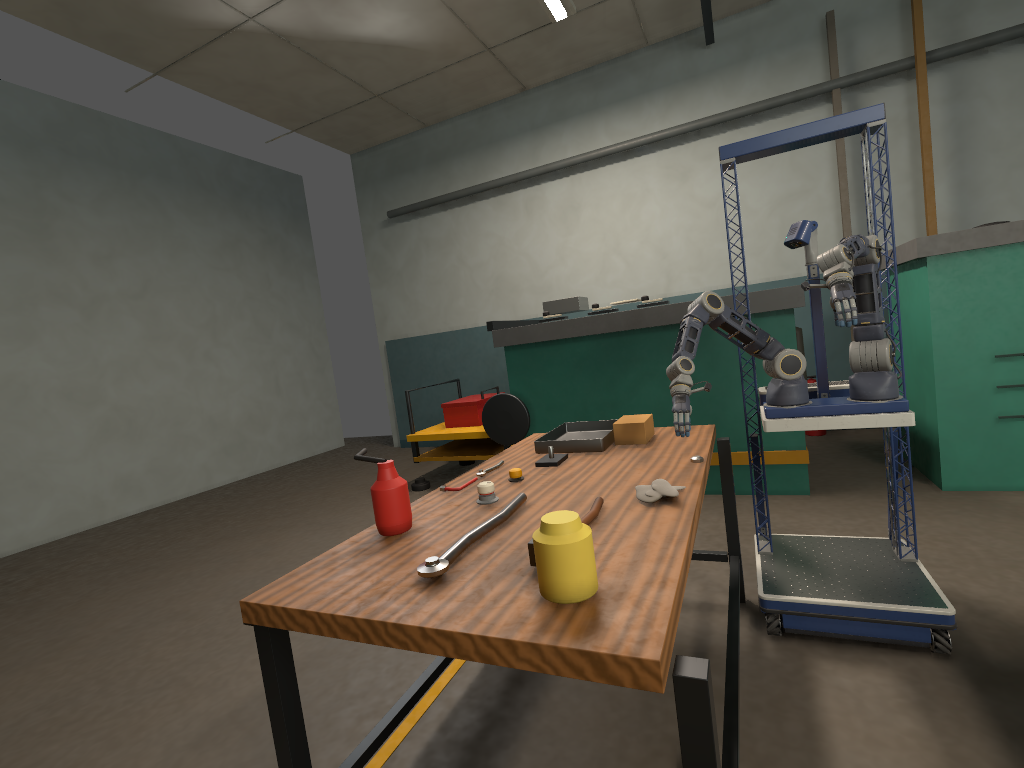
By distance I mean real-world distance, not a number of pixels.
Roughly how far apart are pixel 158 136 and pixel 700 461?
712.2 centimetres

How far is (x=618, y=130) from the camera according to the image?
5.533 meters

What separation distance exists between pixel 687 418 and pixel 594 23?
15.822ft

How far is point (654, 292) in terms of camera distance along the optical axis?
18.326 ft

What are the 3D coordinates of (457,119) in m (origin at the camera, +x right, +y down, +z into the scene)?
(-0.686, -3.328, 6.309)

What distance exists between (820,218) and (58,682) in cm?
640.6

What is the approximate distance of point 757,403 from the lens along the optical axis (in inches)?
85.23

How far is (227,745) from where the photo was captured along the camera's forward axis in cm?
174.3

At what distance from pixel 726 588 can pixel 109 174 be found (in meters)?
6.923

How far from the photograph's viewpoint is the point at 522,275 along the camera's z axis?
6.206 meters

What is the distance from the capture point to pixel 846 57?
4.631m

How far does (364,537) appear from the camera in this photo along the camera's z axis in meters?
1.367

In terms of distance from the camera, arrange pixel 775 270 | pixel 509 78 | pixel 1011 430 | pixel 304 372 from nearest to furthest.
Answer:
pixel 1011 430
pixel 775 270
pixel 509 78
pixel 304 372

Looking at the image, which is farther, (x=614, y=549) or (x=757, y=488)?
(x=757, y=488)

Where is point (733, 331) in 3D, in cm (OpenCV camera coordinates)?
(81.7, -19.4, 185.0)

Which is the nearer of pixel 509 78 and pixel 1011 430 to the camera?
pixel 1011 430

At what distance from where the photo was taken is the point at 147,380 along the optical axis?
5551 mm

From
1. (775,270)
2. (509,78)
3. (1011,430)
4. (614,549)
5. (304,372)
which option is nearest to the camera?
(614,549)

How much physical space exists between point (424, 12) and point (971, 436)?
5.171m

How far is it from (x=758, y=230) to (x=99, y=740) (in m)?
5.919

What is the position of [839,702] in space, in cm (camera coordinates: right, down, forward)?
(103.1, 100.3, 157.9)

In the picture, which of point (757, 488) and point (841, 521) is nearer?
point (757, 488)

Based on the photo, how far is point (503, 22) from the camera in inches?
181.71
